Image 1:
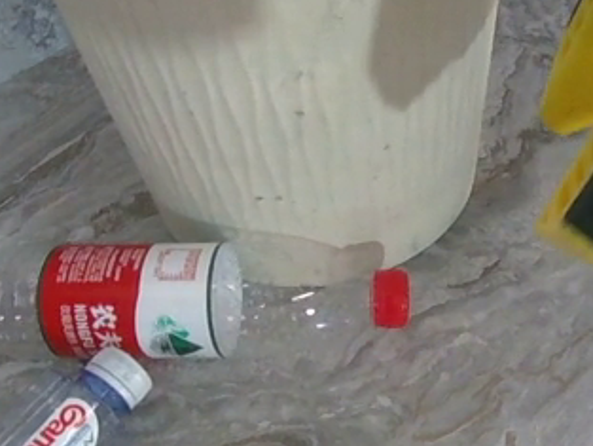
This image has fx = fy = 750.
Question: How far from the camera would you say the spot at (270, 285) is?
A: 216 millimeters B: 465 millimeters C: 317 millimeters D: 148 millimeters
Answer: B

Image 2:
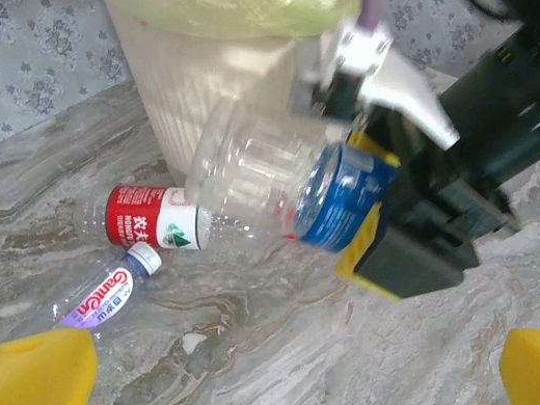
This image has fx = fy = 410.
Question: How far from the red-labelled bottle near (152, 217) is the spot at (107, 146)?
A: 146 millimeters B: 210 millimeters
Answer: B

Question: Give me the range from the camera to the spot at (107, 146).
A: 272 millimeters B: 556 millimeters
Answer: B

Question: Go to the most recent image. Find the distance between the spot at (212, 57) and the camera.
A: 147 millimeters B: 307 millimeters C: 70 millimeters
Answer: B

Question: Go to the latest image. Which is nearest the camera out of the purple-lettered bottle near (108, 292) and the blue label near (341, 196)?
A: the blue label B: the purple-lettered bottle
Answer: A

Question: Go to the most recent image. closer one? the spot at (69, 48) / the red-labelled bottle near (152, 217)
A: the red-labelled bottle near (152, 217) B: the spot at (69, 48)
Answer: A

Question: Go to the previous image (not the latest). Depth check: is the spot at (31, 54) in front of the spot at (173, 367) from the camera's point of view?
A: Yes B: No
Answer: B

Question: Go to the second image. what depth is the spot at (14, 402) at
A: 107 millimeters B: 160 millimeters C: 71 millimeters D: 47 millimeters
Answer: C

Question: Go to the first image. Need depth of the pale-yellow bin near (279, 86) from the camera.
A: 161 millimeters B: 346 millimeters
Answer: B

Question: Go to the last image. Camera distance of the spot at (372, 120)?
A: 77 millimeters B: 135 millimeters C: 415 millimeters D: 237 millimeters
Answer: D

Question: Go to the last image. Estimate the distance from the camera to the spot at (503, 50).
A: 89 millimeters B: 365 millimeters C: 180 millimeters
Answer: C

